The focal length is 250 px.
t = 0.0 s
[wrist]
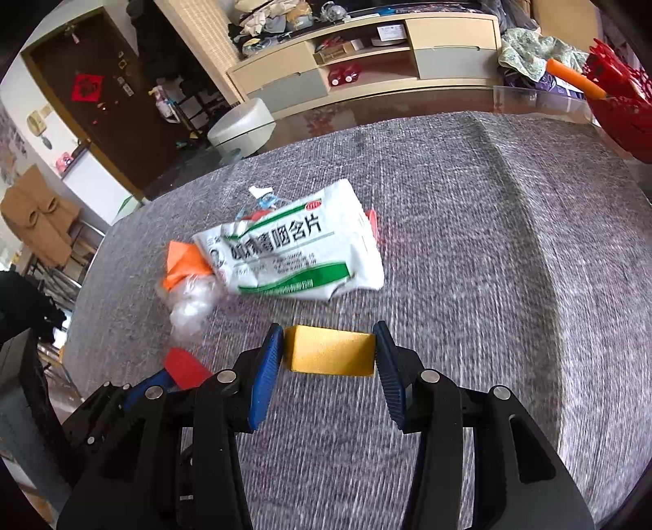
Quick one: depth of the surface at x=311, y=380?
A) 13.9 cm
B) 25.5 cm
A)
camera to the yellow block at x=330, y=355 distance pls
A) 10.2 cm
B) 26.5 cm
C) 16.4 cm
A)
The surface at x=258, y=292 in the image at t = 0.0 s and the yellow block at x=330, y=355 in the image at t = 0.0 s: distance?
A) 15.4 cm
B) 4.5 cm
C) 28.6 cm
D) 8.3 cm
D)
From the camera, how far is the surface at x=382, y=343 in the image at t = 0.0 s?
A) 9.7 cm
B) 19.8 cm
A)
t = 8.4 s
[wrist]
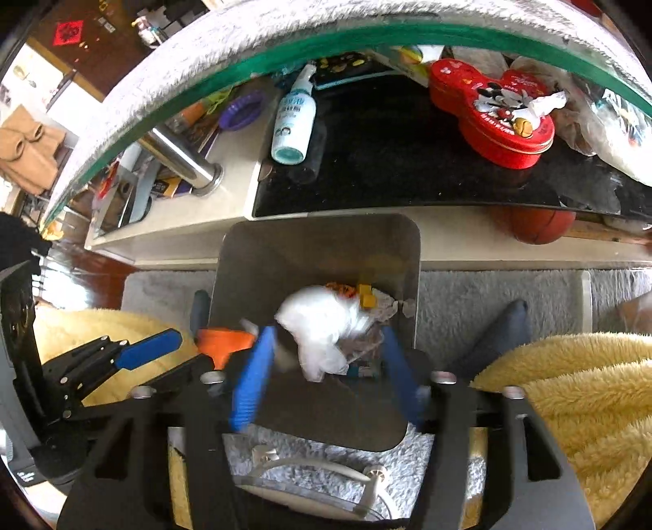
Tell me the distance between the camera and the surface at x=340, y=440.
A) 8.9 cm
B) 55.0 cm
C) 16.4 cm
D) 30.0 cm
C)
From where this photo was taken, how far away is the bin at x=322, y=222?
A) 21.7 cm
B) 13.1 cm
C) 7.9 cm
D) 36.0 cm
A)
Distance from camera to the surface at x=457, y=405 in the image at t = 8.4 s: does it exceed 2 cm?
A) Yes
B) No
A)
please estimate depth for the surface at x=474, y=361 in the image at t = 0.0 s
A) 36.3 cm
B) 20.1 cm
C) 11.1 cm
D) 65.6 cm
C)
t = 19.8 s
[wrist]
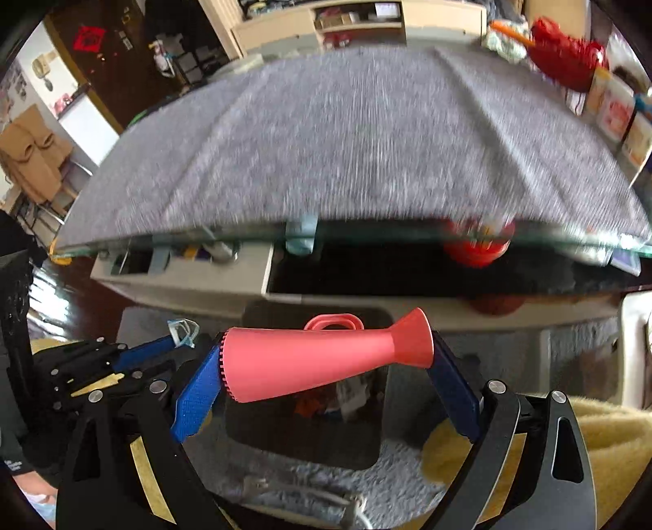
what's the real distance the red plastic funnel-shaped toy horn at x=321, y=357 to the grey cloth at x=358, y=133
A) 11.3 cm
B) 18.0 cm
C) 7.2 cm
B)
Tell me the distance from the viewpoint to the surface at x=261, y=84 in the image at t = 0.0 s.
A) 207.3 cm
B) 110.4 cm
B)
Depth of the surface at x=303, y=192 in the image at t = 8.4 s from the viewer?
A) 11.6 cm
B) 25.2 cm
B)
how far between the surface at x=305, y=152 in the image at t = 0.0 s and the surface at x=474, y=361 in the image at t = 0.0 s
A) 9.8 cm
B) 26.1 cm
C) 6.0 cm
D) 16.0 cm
B)
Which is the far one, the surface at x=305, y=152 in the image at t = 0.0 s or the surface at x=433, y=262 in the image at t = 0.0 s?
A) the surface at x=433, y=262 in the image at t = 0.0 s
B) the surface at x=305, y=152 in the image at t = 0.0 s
B)
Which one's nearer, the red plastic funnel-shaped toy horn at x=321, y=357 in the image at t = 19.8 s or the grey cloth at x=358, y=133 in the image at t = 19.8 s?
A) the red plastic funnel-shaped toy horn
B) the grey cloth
A)
